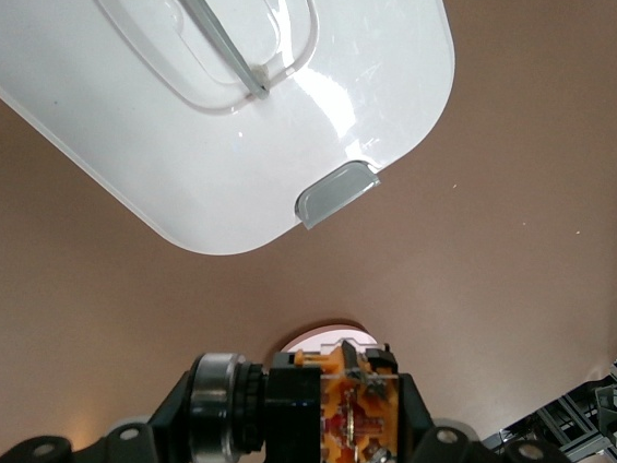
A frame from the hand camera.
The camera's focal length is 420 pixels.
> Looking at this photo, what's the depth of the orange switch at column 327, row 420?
around 0.13 meters
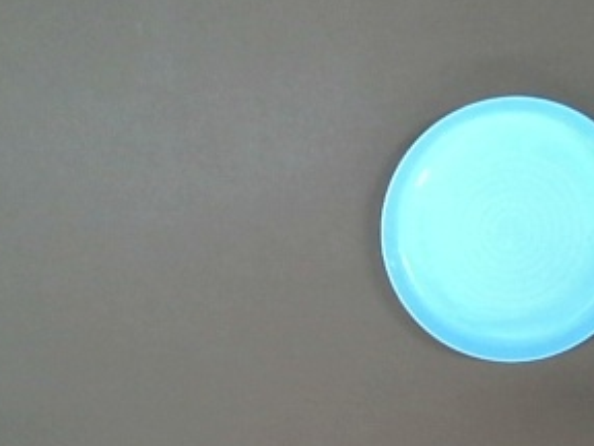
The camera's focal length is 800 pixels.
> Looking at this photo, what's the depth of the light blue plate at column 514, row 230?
around 0.56 meters
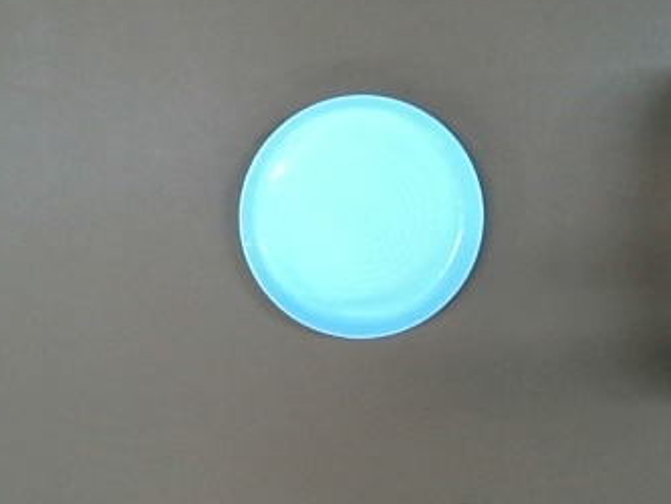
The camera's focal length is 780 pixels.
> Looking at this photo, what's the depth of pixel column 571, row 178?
around 0.62 meters
